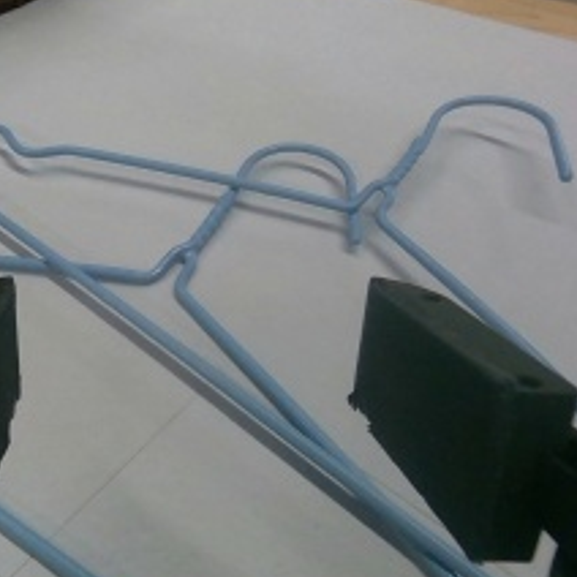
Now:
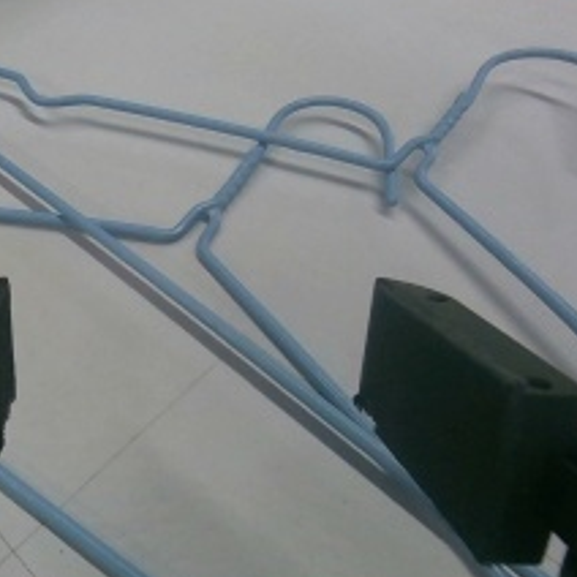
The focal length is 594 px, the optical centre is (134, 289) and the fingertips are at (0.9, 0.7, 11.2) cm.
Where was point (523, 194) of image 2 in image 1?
[476, 231]
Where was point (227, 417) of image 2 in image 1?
[205, 449]
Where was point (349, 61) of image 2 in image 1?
[313, 109]
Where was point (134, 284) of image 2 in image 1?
[115, 324]
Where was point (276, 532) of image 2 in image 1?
[253, 557]
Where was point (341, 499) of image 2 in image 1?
[314, 524]
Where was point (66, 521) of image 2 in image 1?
[54, 552]
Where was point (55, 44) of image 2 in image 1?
[39, 98]
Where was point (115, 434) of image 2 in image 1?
[99, 467]
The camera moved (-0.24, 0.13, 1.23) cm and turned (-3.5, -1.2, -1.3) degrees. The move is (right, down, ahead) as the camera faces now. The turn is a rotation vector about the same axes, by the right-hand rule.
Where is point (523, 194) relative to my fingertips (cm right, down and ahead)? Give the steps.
Match in image 1: (476, 231)
Lens distortion: small
With the camera's turn undone = (476, 231) rotated by (3.5, 1.2, 1.3) degrees = (497, 201)
Disparity in x = 497 - 523 = -26 px
Pixels from centre = 497 - 134 = 363 px
Depth = (focal length · move right - pixels from centre · move ahead) / disparity = (594 · (-0.24) - 363 · 1.23) / (-26) = (-142.56 - 446.49) / (-26) = -589.05 / (-26) = 22.7 cm
Right of the camera ≈ 15.0 cm
Down from the camera ≈ -3.7 cm
Offset = (right, down, depth) - fingertips = (15.0, -3.7, 22.7) - (0.9, 0.7, 11.2) = (14.1, -4.4, 11.5) cm
Would the fingertips close on that exact spot? no
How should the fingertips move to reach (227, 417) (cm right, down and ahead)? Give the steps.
Match in image 1: (205, 449)
Lens distortion: small
With the camera's turn undone = (205, 449) rotated by (3.5, 1.2, 1.3) degrees = (213, 413)
Disparity in x = 213 - 227 = -14 px
Pixels from centre = 213 - 134 = 79 px
Depth = (focal length · move right - pixels from centre · move ahead) / disparity = (594 · (-0.24) - 79 · 1.23) / (-14) = (-142.56 - 97.17) / (-14) = -239.73 / (-14) = 17.1 cm
Right of the camera = (x - centre x) · depth / focal length = (227 - 134) · 17.1 / 594 = 2.7 cm
Down from the camera = (y - centre y) · depth / focal length = (417 - 289) · 17.1 / 594 = 3.7 cm
Offset = (right, down, depth) - fingertips = (2.7, 3.7, 17.1) - (0.9, 0.7, 11.2) = (1.8, 3.0, 5.9) cm
Would the fingertips close on that exact spot? no
